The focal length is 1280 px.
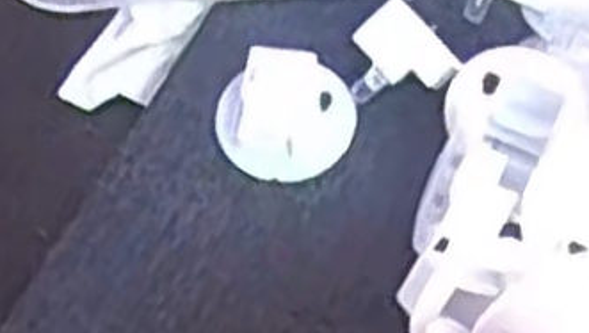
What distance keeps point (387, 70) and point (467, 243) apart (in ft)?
0.17

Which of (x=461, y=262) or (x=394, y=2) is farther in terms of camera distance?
(x=394, y=2)

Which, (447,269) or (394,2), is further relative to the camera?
(394,2)

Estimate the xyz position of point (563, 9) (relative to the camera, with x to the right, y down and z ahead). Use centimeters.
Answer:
(6.6, -3.8, 31.3)

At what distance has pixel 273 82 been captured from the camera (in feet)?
1.00

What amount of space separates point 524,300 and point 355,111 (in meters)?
0.06

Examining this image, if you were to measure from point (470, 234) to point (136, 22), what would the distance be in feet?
0.37

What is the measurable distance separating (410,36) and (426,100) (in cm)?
1.6

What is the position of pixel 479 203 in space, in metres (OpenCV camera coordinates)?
(0.040, 0.008, 0.280)

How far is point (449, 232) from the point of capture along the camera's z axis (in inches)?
10.87

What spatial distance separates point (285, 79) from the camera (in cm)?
30.4

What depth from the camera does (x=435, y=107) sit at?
304 millimetres

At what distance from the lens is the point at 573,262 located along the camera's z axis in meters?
0.27

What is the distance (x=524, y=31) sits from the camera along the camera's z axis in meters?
0.31

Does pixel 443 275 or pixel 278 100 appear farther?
pixel 278 100

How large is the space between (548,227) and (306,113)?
65 millimetres

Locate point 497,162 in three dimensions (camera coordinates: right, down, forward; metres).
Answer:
(0.045, -0.001, 0.283)

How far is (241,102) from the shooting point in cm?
30.4

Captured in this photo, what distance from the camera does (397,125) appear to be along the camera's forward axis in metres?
0.30

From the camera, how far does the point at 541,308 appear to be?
269mm

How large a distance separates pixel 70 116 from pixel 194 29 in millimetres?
39
